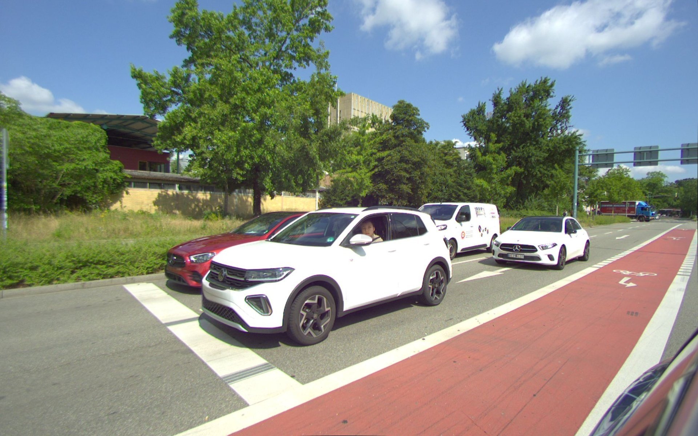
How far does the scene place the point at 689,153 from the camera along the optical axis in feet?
103

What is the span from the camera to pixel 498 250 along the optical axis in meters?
10.4

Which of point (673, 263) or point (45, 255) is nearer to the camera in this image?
point (45, 255)

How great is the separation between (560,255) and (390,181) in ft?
79.7

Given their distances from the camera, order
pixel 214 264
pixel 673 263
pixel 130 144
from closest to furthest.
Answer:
pixel 214 264 < pixel 673 263 < pixel 130 144

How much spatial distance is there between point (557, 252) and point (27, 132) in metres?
17.3

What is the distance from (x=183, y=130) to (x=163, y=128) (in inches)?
304

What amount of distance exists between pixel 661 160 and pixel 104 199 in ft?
149

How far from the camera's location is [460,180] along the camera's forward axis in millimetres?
43373

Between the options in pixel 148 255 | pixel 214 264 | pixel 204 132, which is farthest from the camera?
pixel 204 132

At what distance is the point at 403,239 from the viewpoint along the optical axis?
17.4 feet

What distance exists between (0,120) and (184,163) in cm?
701

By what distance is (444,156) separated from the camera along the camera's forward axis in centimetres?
4382

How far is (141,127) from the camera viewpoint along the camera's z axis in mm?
44580

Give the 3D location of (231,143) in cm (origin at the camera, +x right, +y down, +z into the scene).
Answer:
(-501, -302, 1601)

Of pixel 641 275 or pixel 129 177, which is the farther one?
pixel 129 177

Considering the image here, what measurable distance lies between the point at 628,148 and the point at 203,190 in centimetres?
3860

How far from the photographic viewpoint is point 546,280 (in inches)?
311

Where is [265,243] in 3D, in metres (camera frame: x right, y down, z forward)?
(-1.03, 0.38, 4.74)

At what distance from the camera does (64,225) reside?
12991mm

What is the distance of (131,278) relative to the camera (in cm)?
753

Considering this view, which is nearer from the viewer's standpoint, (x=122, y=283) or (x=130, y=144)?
(x=122, y=283)

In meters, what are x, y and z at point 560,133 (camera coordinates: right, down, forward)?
(30.18, -10.83, 50.46)
